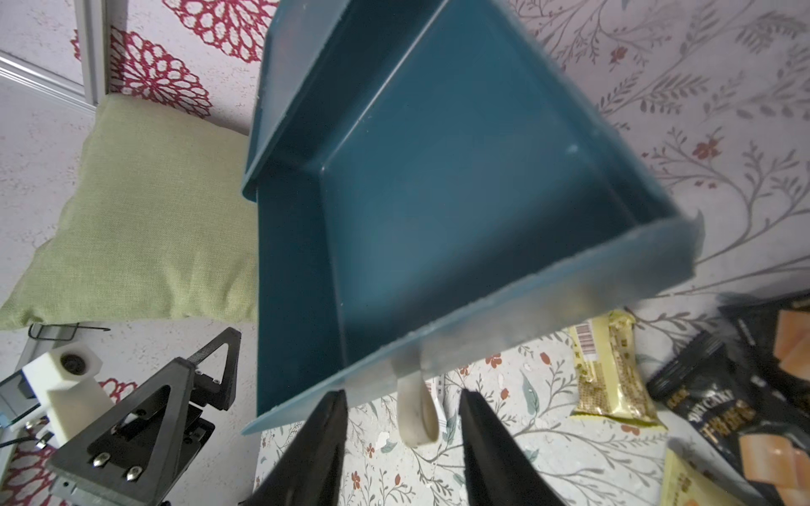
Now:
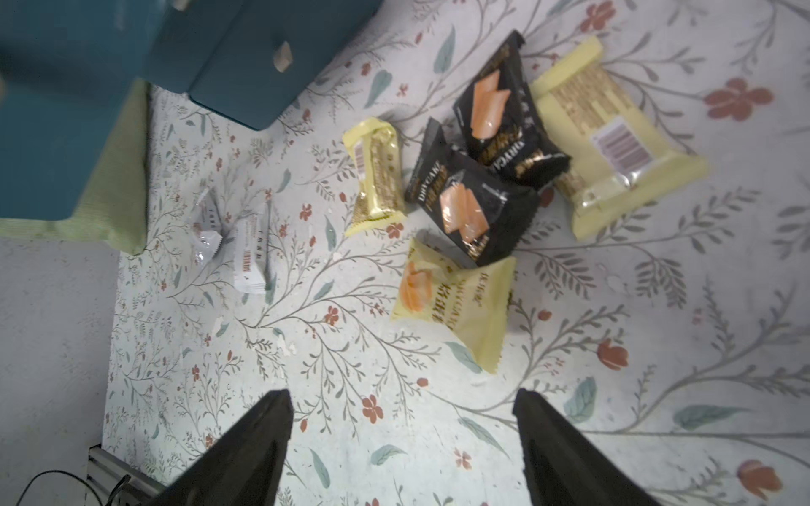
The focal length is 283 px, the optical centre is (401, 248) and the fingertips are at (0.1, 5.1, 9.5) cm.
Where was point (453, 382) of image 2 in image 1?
out of view
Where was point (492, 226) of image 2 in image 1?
out of view
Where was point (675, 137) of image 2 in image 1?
out of view
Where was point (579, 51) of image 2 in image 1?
out of view
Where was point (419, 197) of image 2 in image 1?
[691, 415]
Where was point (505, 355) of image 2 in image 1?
out of view
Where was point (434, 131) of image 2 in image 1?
[711, 348]
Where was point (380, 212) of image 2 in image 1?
[626, 413]
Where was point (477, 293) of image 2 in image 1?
out of view
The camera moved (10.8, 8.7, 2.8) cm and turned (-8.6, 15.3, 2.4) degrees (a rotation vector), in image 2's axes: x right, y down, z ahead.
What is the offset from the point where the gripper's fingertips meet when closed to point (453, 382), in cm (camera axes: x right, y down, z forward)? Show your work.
In image 1: out of view, so can't triangulate
Depth by eye ≈ 17.8 cm
Right of the camera ≈ 3.3 cm
Down from the camera ≈ 7.9 cm
Offset = (right, down, depth) − fingertips = (3.3, 7.9, 17.8) − (0.1, 5.1, 9.5) = (3.2, 2.8, 8.3) cm
If I closed now, would that point be between the fingertips? no
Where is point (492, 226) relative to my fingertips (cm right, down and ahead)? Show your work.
In image 1: out of view, so can't triangulate
Depth by eye ≈ 15.4 cm
Right of the camera = (x − centre x) × depth / focal length = (492 − 401) × 15.4 / 283 = 5.0 cm
Down from the camera = (y − centre y) × depth / focal length = (226 − 248) × 15.4 / 283 = -1.2 cm
Offset = (right, down, depth) − fingertips = (5.0, -1.2, 15.4) − (0.1, 5.1, 9.5) = (4.9, -6.3, 5.9) cm
If I closed now, would that point be between the fingertips? no
